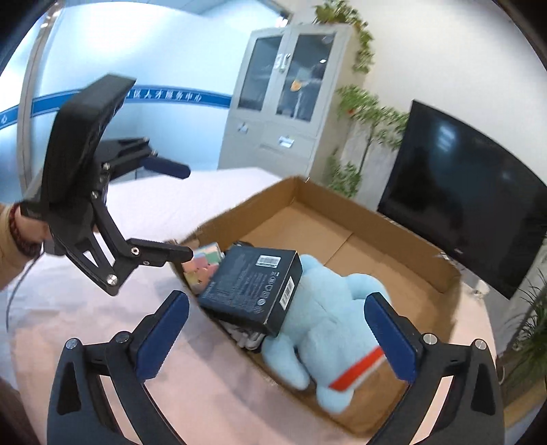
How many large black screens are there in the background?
There is one large black screen.
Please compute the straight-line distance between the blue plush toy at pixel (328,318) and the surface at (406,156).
About 107.0 cm, straight-line.
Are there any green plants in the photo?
Yes, there are.
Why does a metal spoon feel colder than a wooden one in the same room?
Metal conducts heat away from your hand faster than wood does.
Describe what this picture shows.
Black gripper fingers point toward an open cardboard box holding a light blue plush toy, a dark box and other items on a pale table, with another black gripper held at the left and a cabinet, plants and a screen behind.
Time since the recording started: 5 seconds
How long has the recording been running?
5 seconds.
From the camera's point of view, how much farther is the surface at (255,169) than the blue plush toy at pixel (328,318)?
My estimate is 89.8 cm.
